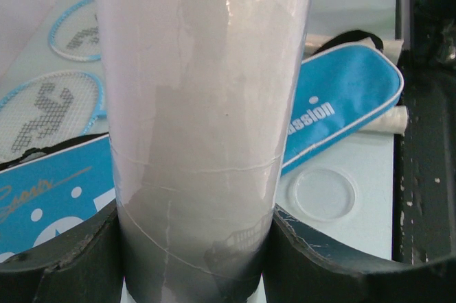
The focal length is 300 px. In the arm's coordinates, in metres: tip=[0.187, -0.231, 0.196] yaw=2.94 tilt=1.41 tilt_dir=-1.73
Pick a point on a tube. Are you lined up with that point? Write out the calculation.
Tube: pixel (202, 57)
Going straight down, the gripper lands at: (196, 200)
Gap right in the picture ≈ 0.027 m
Gap up in the picture ≈ -0.004 m
Picture right, in the arm's axes = (cos(yaw), sin(yaw)) = (cos(2.94), sin(2.94)) = (-0.980, 0.200)
Picture up, in the arm's axes = (-sin(yaw), cos(yaw)) = (-0.200, -0.980)
Move = gap right * picture right + gap up * picture up = 0.027 * (-0.980, 0.200) + (-0.004) * (-0.200, -0.980) = (-0.026, 0.009) m
Goal = tip + move = (0.187, -0.231) + (-0.026, 0.009) = (0.161, -0.222) m
Length of the move = sqrt((-0.026)^2 + 0.009^2) = 0.028 m
Lined up (within 0.02 m)? 0.028 >= 0.02, so no
